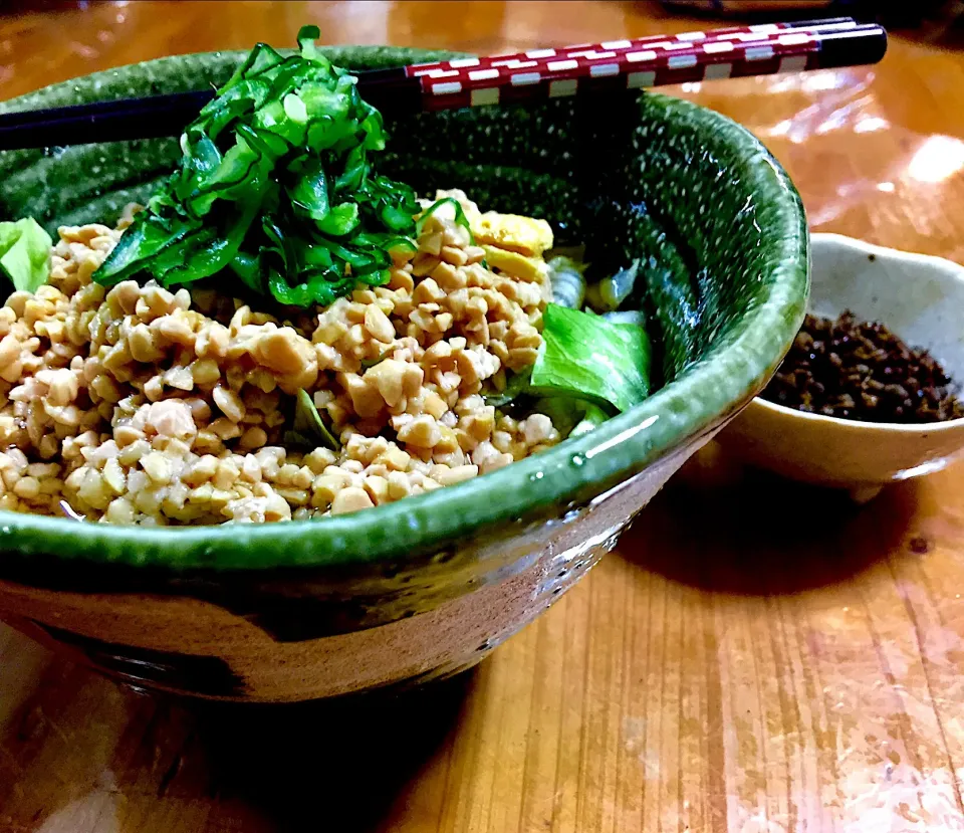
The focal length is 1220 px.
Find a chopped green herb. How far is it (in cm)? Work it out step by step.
Pixel: (309, 426)
Endpoints: (295, 400), (332, 450)
Size in pixels = √((332 − 295)² + (450 − 400)²) = 62 px
True size ≈ 1.1 cm
Depth = focal length × true size ÷ size in pixels = 1220 × 1.1 ÷ 62 = 21.6 cm
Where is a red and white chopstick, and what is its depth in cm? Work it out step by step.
Pixel: (647, 62)
Endpoints: (390, 70), (884, 38)
Size in pixels = √((884 − 390)² + (70 − 38)²) = 495 px
True size ≈ 10.6 cm
Depth = focal length × true size ÷ size in pixels = 1220 × 10.6 ÷ 495 = 26.1 cm
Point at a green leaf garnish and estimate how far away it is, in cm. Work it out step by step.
Pixel: (274, 189)
Endpoints: (99, 282), (380, 123)
Size in pixels = √((380 − 99)² + (282 − 123)²) = 323 px
True size ≈ 5.9 cm
Depth = focal length × true size ÷ size in pixels = 1220 × 5.9 ÷ 323 = 22.3 cm
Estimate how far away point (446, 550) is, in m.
0.167
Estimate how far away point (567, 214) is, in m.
0.279
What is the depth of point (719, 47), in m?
0.262
